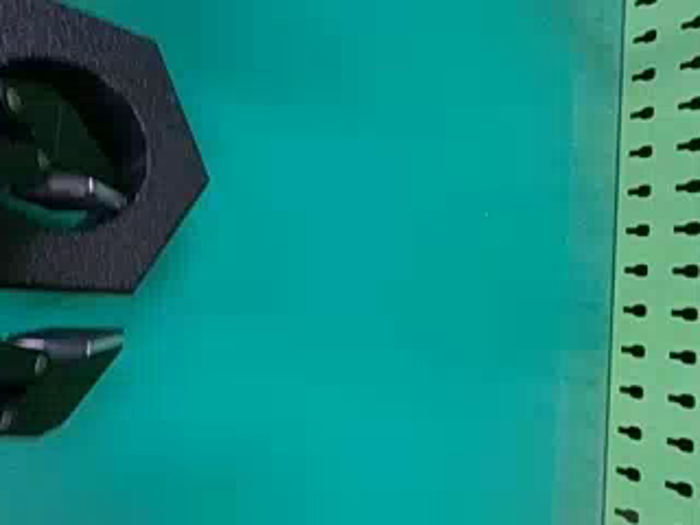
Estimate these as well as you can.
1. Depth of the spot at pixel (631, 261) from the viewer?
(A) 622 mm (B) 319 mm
(A) 622 mm
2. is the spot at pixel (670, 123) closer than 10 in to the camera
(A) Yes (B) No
(B) No
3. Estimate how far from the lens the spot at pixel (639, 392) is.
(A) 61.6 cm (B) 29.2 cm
(A) 61.6 cm
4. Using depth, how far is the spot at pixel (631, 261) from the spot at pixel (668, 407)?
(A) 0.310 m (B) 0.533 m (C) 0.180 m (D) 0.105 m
(C) 0.180 m
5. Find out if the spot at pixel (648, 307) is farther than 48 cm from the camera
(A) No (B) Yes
(B) Yes
